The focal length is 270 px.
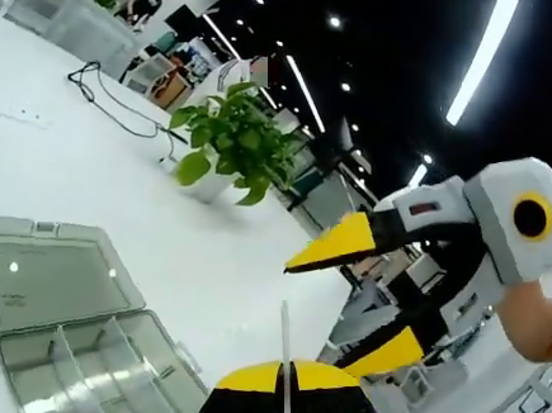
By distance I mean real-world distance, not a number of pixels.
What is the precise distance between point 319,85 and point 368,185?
2376 mm

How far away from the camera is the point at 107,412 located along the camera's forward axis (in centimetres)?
13.2

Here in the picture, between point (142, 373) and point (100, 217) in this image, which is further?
point (100, 217)

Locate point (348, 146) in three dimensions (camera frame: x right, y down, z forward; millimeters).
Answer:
(576, -498, 2073)

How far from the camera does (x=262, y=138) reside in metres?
0.62

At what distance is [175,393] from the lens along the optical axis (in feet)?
0.63

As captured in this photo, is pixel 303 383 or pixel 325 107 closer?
pixel 303 383

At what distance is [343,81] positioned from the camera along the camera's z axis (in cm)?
419.8

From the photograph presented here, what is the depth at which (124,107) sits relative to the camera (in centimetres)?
73.1

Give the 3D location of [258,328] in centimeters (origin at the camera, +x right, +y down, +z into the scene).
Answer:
(-3.2, 21.0, 42.6)

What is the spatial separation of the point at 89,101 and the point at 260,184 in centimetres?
51.6

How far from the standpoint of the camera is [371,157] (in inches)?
208.61

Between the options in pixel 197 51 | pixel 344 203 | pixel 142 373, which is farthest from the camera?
pixel 344 203

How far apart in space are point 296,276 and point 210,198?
0.39 metres

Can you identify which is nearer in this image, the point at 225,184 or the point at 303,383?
the point at 303,383

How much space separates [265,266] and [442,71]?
317.1 centimetres

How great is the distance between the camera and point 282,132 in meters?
0.67

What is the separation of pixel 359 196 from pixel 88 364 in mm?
5828

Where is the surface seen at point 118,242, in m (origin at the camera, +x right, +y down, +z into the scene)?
(-0.214, 0.042, 0.315)

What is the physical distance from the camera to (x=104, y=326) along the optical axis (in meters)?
0.17

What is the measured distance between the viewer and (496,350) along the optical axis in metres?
1.46

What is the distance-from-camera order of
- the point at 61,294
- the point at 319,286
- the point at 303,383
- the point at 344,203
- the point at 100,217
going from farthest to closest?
the point at 344,203, the point at 319,286, the point at 100,217, the point at 61,294, the point at 303,383

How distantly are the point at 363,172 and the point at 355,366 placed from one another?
5.79 m
